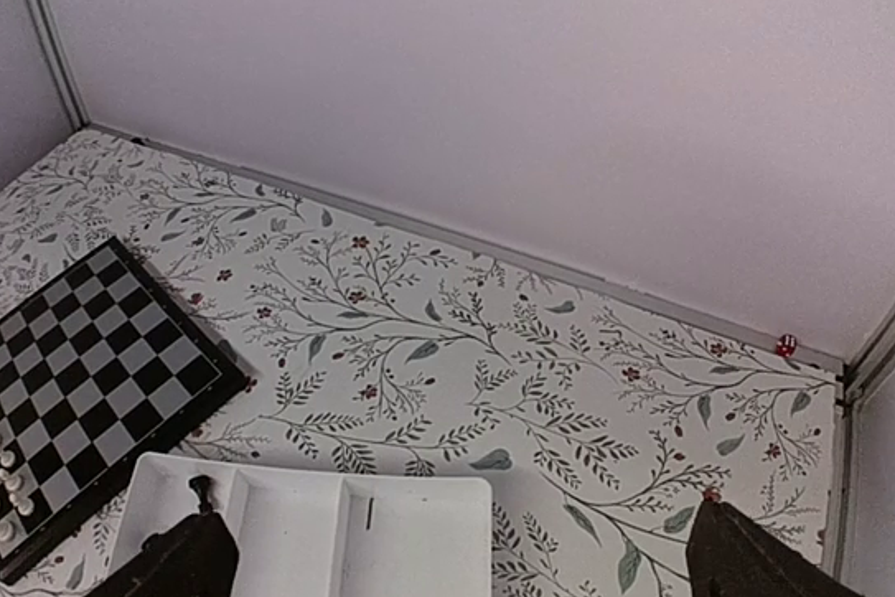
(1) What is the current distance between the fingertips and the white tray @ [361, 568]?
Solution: 30.2 cm.
